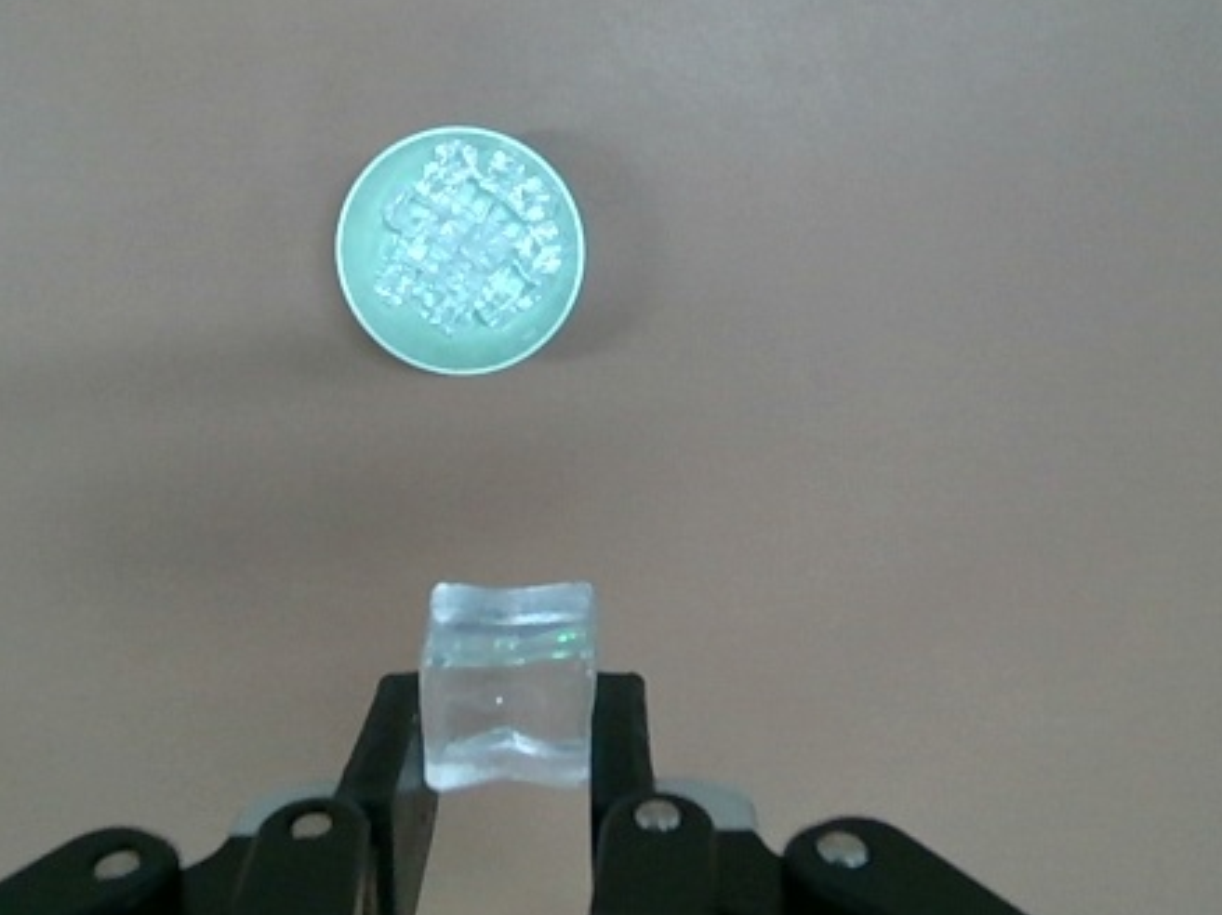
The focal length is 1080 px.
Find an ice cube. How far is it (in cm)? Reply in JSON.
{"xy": [509, 656], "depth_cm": 15.1}
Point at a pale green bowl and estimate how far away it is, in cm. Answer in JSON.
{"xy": [472, 350], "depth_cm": 61.0}
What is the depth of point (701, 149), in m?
0.620
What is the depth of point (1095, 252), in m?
0.628
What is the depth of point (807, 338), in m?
0.638
